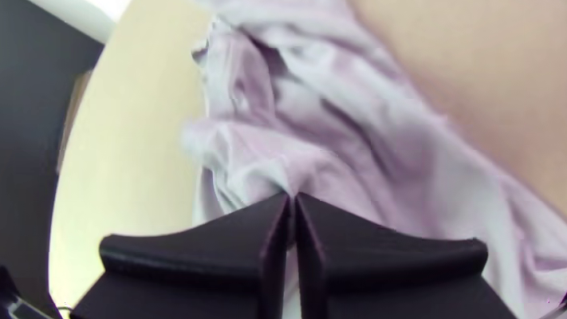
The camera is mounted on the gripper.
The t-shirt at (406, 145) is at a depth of 16.5cm.
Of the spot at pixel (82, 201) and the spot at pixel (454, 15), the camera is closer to the spot at pixel (454, 15).
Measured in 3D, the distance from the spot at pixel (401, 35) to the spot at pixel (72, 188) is 54.7cm.
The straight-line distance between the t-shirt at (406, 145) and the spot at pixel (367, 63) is 6.4cm.
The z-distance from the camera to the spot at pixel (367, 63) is 17.9cm.
